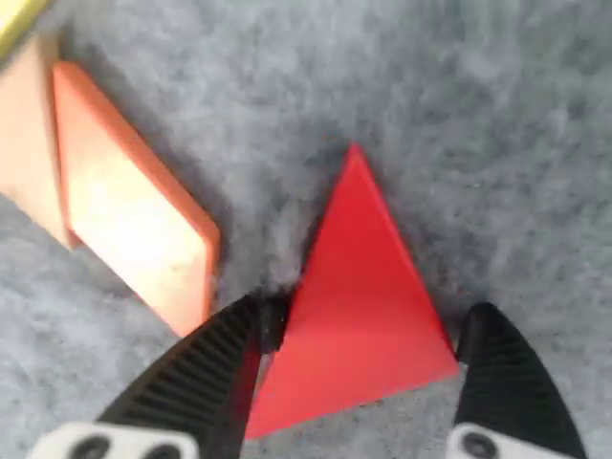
What depth does the camera see the point at column 38, row 29 at?

8.6cm.

In this picture, how far from the camera is the red triangle located at column 359, row 306?

10.8cm.

Could you estimate how far the point at column 500, row 186 is from the camera?

9.7cm.

How far does the point at column 384, row 165 lie from the point of view of this shot?

9.6cm.

Camera distance of the point at column 300, row 142?

9.4cm.

